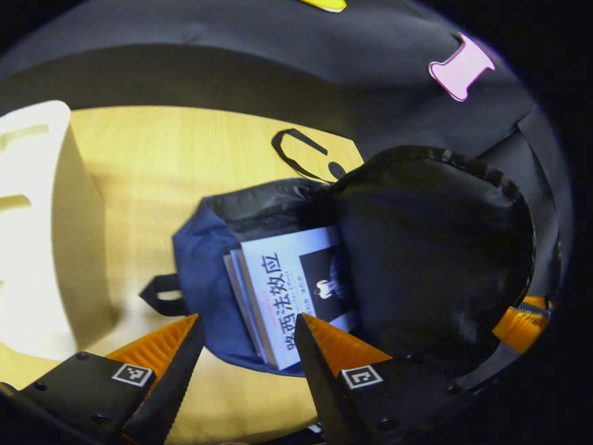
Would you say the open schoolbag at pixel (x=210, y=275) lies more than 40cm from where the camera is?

nope

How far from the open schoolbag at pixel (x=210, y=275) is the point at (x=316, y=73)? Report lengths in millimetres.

about 419mm

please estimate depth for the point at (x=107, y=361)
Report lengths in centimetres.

about 5cm

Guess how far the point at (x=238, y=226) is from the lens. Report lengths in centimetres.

about 26cm

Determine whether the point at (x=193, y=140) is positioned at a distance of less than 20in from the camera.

yep

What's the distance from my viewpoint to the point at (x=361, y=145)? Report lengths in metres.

about 0.60m

